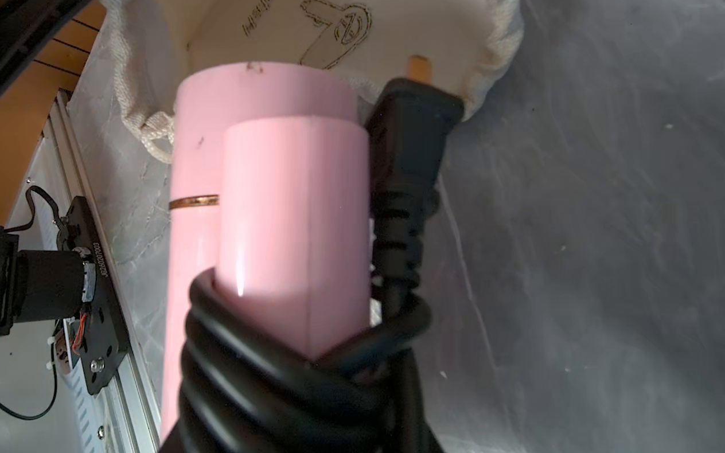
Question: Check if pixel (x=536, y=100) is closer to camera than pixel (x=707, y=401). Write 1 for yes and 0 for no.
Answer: 0

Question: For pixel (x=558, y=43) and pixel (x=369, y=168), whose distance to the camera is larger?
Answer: pixel (x=558, y=43)

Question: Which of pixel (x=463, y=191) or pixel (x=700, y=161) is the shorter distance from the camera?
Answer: pixel (x=700, y=161)

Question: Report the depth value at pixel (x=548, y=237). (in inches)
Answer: 6.6

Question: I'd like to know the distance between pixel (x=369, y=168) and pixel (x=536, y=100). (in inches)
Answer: 4.5

